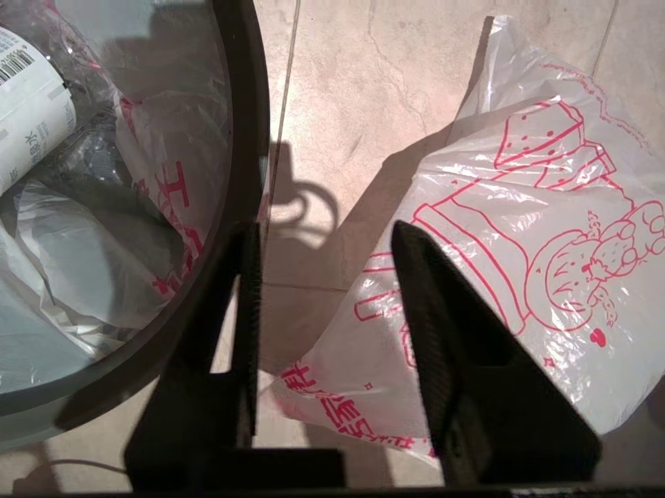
1. Which lies at a shorter distance from the camera: the surface at (542, 253) or the surface at (318, 298)?
A. the surface at (542, 253) B. the surface at (318, 298)
A. the surface at (542, 253)
2. distance from camera to the surface at (382, 133)?
A. 17.1 in B. 8.2 in
A. 17.1 in
3. camera to the surface at (344, 20) distance pls
A. 3.8 in B. 7.6 in C. 15.5 in
C. 15.5 in
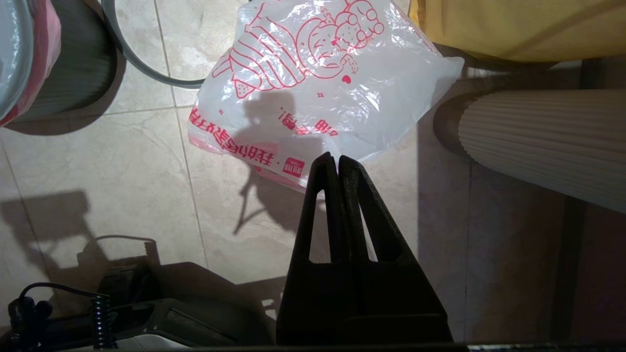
4. Which lies at a shorter distance from the camera: the surface at (452, 119) or the surface at (196, 320)?
A. the surface at (196, 320) B. the surface at (452, 119)
A. the surface at (196, 320)
5. distance from camera to the surface at (576, 286)?
A. 31.5 in B. 65.2 in C. 15.2 in
A. 31.5 in
6. camera to the surface at (301, 121) distance pls
A. 10.3 in B. 77.1 in C. 39.4 in D. 20.1 in
D. 20.1 in
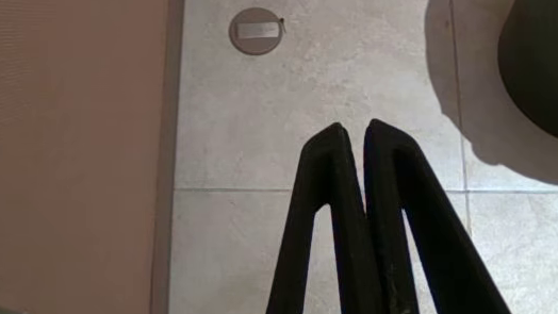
7. Which lies at a shorter distance from the camera: the surface at (224, 302) or the surface at (466, 48)?
A. the surface at (466, 48) B. the surface at (224, 302)
B. the surface at (224, 302)
8. distance from camera to the surface at (193, 10)?
A. 14.9 in B. 6.9 in C. 68.1 in D. 31.8 in
D. 31.8 in
9. camera to the surface at (159, 139) distance pls
A. 49.6 in B. 95.3 in C. 25.8 in
C. 25.8 in
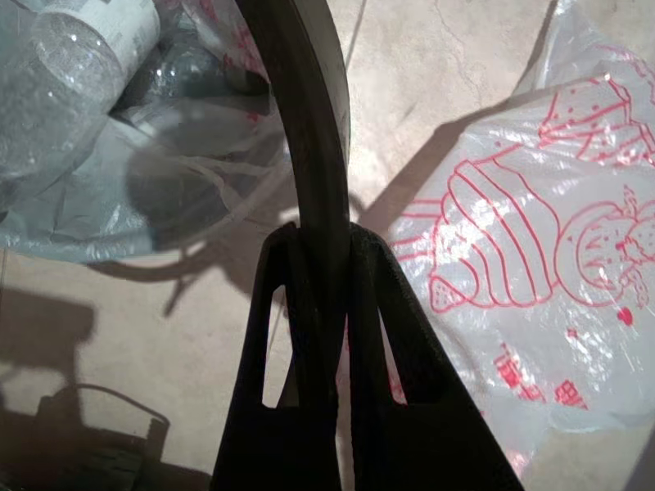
10. Which lies at a shorter distance from the camera: the surface at (634, 177) or the surface at (38, 361)?
A. the surface at (634, 177) B. the surface at (38, 361)
A. the surface at (634, 177)
11. distance from camera to the surface at (387, 127)?
A. 88.7 in B. 180.5 in C. 43.6 in D. 21.4 in
D. 21.4 in
12. camera to the surface at (598, 343) distance pls
A. 39.8 in B. 4.6 in C. 19.5 in D. 9.5 in
C. 19.5 in
